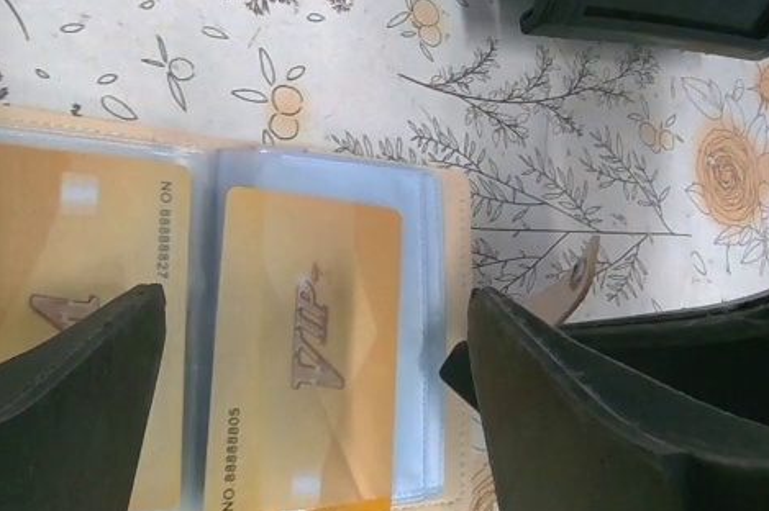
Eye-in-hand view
Along the approach vector, what's the offset from the TCP to the card holder @ column 302, row 246 in inches? -> 1.3
How far from the tips of my gripper is the gold card @ column 302, row 403 in inches? -> 1.8
Estimate how far the card holder @ column 302, row 246 sits to the left or right of the gripper tips. [inches] Count right as positive. -> -0.2
